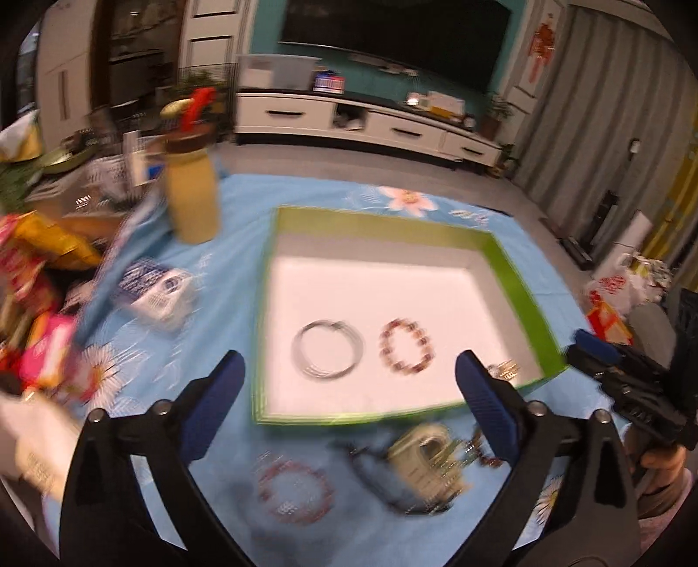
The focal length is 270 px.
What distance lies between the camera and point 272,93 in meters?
1.277

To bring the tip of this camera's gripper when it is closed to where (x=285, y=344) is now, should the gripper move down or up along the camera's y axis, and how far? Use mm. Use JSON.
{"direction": "down", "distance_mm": 27}

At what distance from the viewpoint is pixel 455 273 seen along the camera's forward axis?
0.357 metres

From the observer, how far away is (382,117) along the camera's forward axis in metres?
1.548

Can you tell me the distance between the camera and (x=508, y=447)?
5.9cm

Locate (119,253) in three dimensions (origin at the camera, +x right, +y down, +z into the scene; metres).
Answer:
(-0.233, -0.023, 0.198)

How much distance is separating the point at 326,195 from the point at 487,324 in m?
0.309

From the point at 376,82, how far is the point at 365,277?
1.940m

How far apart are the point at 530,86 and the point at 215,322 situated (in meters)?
2.915

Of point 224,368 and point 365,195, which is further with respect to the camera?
point 365,195

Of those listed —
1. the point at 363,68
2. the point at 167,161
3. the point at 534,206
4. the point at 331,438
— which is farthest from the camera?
the point at 534,206

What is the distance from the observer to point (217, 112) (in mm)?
1371

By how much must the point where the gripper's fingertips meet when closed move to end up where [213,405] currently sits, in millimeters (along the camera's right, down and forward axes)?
(-48, 11, -52)

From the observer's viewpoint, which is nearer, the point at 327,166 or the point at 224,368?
the point at 224,368

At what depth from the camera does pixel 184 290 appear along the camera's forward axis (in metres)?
0.218

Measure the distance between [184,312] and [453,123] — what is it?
211.8 centimetres

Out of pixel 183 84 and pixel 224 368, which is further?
pixel 183 84

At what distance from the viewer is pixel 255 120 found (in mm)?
1398

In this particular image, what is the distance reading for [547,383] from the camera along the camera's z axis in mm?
257

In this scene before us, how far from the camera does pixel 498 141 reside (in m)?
2.049

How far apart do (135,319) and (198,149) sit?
0.186m

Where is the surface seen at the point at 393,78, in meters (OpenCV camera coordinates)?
(0.332, -1.479, 1.581)

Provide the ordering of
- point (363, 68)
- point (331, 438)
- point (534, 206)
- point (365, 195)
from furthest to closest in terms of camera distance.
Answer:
1. point (534, 206)
2. point (363, 68)
3. point (365, 195)
4. point (331, 438)

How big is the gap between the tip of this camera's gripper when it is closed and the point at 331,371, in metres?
0.109

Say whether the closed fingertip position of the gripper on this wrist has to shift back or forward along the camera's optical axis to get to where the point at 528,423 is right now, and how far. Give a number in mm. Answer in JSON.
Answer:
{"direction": "back", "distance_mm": 71}

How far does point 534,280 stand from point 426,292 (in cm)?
25.6

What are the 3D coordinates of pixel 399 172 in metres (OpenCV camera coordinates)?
(0.337, -0.697, 1.674)
